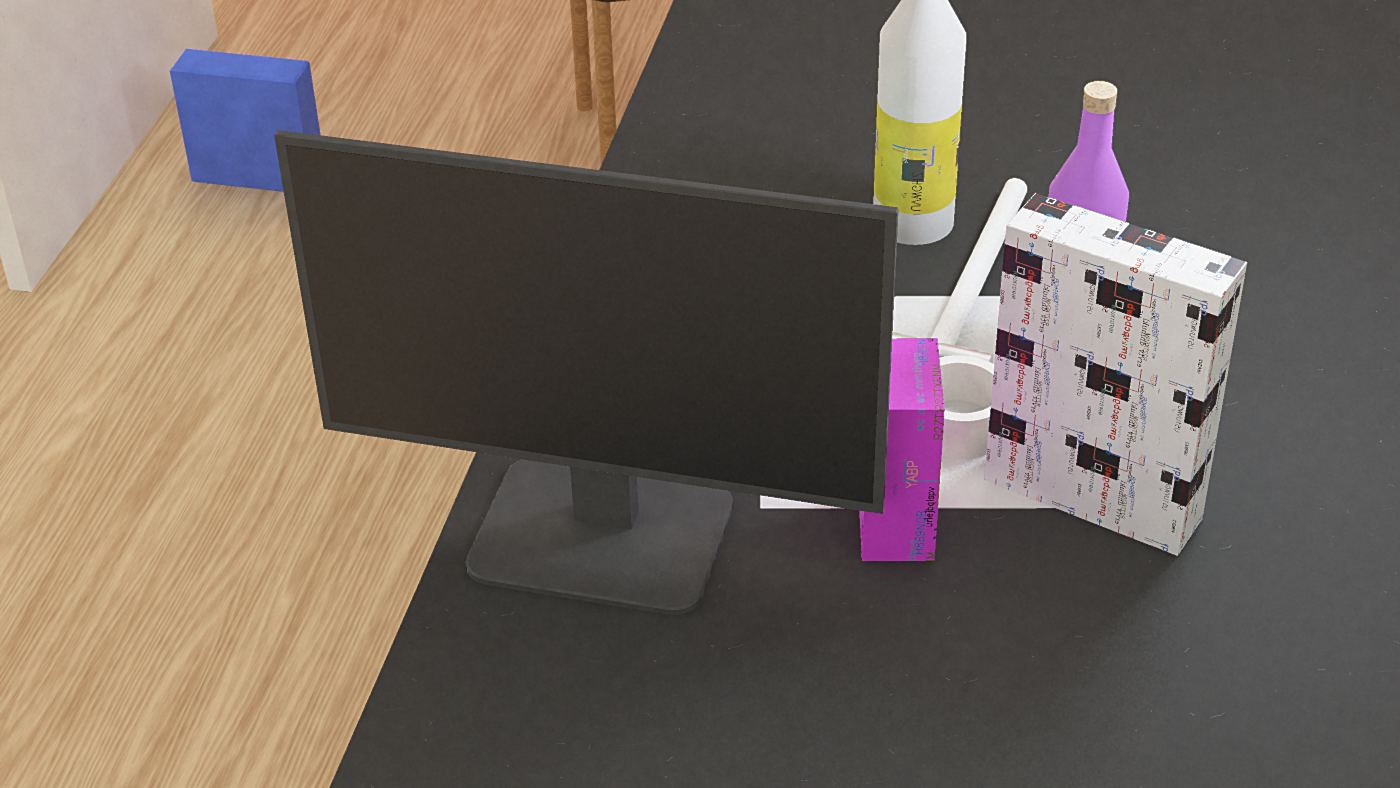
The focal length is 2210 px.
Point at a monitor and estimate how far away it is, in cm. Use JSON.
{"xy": [597, 349], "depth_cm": 189.2}
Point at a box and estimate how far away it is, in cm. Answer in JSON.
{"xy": [1110, 370], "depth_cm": 192.7}
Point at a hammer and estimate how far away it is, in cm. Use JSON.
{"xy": [976, 275], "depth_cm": 229.6}
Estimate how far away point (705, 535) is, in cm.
202.7
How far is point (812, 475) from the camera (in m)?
1.924
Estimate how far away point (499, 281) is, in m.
1.870
